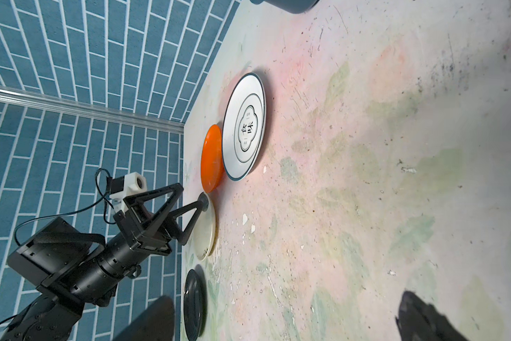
axial distance tip to the white plate at (245, 112) (centimetres)	38
end effector lateral offset to the white plate at (245, 112) (centimetres)	left 6
